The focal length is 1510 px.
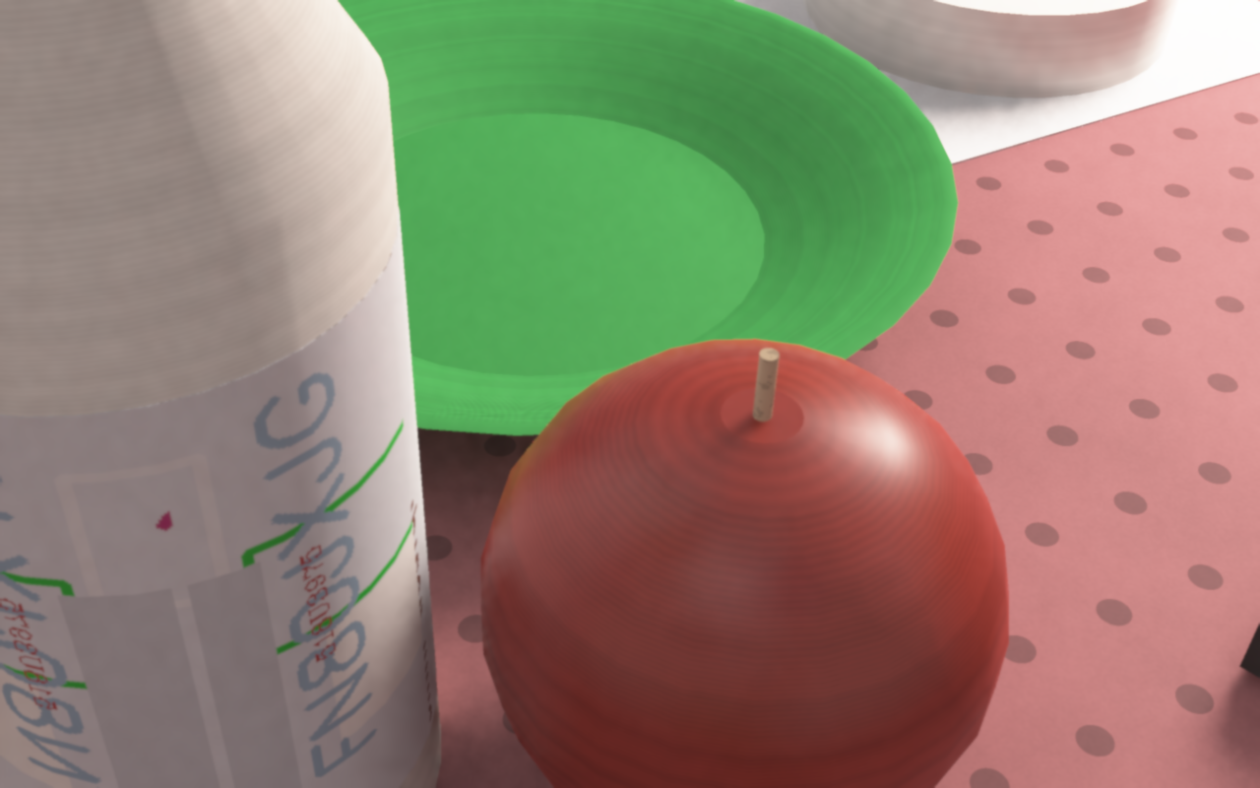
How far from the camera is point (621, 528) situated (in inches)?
7.42

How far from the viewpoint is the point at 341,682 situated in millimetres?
190

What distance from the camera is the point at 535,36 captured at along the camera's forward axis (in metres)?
0.390

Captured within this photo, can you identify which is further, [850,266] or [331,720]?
[850,266]

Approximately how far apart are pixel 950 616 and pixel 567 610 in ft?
0.159

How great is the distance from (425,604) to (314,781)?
28 millimetres

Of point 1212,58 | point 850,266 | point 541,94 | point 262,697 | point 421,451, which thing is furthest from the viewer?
point 1212,58

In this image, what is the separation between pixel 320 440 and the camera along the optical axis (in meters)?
0.165

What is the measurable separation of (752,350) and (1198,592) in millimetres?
111

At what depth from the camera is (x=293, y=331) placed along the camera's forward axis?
154 mm

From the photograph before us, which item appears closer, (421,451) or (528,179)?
(421,451)

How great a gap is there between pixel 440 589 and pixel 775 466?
9.4 centimetres

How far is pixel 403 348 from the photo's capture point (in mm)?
180

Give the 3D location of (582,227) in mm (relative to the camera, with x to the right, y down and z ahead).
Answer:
(-11, -38, 343)

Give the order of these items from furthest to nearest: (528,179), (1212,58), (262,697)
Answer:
(1212,58)
(528,179)
(262,697)

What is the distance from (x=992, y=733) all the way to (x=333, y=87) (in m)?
0.154

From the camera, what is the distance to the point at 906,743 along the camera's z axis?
19.0cm

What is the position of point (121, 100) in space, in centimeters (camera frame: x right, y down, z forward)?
(-4.6, -2.6, 13.6)

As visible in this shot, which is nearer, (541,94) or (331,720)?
(331,720)

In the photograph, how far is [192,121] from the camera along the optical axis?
140 mm

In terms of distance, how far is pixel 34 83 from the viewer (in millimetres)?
134

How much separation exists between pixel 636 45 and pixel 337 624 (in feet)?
0.783

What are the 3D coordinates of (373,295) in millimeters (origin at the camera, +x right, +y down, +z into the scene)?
(-28, -11, 165)
